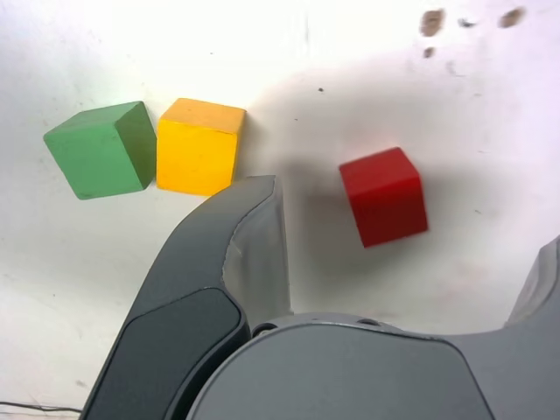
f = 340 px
Horizontally speaking, does the green cube near [101, 149] need to move left or right to be in the middle of the image? Answer: Right
Is a finger opening of 9.2 centimeters wide enough for the red cube near [381, 181]? Answer: Yes
For the red cube near [381, 181] to reach the location of the yellow cube near [199, 131], what distances along the camera's left/right, up/down and forward/back are needed? Answer: Left by 9.6 centimeters, up by 2.3 centimeters, back by 2.2 centimeters
